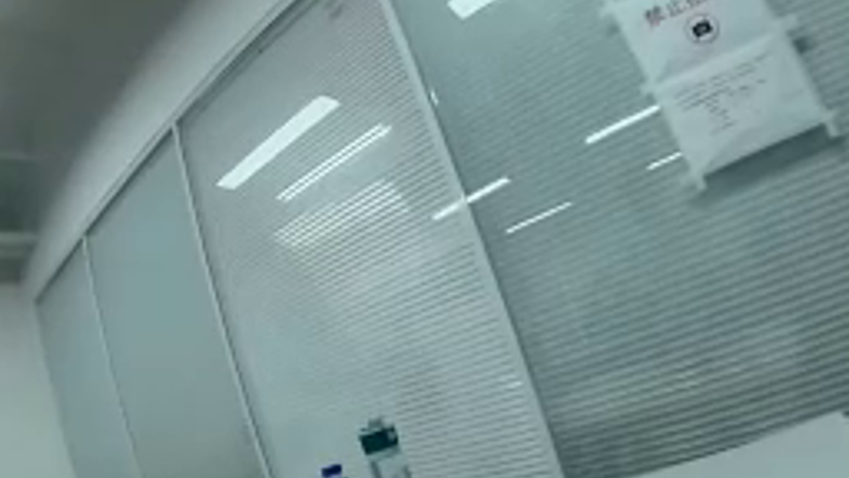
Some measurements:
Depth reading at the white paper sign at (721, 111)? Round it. 38 in.
